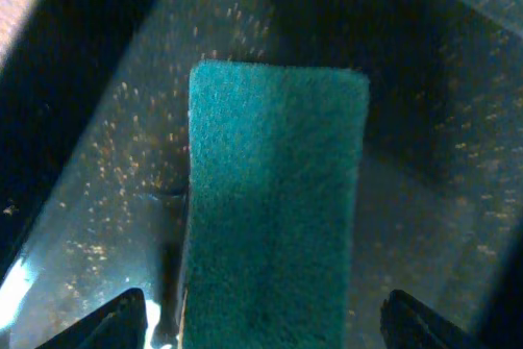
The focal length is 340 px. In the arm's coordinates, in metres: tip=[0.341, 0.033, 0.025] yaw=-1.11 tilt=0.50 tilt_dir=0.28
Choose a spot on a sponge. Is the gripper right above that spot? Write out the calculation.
Sponge: pixel (273, 208)
Where the gripper would land: (260, 304)
Offset right in the image ≈ 0.004 m
Offset up in the image ≈ 0.028 m
Image right, in the arm's axes = (cos(yaw), sin(yaw)) = (cos(-1.11), sin(-1.11)) = (0.445, -0.896)
Image up, in the arm's axes = (-sin(yaw), cos(yaw)) = (0.896, 0.445)
Move = offset right × image right + offset up × image up = 0.004 × (0.445, -0.896) + 0.028 × (0.896, 0.445) = (0.027, 0.009) m
Goal = tip + move = (0.341, 0.033) + (0.027, 0.009) = (0.368, 0.042) m
Length of the move = √(0.027² + 0.009²) = 0.028 m
Lined up (within 0.02 m)? 0.028 ≥ 0.02, so no
